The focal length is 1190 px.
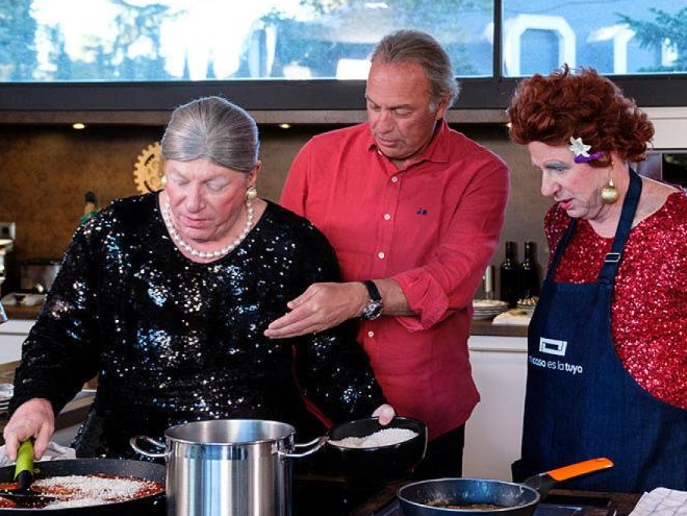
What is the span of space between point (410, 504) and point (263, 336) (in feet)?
2.10

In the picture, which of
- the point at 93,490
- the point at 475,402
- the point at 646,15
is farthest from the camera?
the point at 646,15

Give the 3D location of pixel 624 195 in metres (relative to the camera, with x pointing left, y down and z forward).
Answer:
(-0.52, -0.12, 2.19)

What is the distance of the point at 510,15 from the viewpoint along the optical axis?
4393 millimetres

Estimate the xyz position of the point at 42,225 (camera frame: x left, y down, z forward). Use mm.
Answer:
(1349, -144, 5340)

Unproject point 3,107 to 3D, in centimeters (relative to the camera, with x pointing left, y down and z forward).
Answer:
(138, -61, 485)

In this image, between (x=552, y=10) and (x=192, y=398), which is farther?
(x=552, y=10)

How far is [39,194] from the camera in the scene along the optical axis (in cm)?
534

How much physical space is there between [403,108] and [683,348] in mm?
713

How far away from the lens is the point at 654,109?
417cm

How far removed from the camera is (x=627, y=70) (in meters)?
4.28

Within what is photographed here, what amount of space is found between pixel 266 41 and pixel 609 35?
4.30 ft

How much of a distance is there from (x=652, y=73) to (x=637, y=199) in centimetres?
219

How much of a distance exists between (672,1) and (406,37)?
7.23ft

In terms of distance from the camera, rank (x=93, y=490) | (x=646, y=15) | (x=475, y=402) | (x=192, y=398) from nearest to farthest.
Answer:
(x=93, y=490), (x=192, y=398), (x=475, y=402), (x=646, y=15)

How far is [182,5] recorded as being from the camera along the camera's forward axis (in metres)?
4.74

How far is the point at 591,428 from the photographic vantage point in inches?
85.5

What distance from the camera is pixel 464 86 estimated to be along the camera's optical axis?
441cm

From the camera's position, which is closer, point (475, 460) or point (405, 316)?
point (405, 316)

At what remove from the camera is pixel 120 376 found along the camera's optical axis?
81.0 inches

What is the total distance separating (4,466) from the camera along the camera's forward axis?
1.78 meters

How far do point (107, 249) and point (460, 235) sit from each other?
75 cm
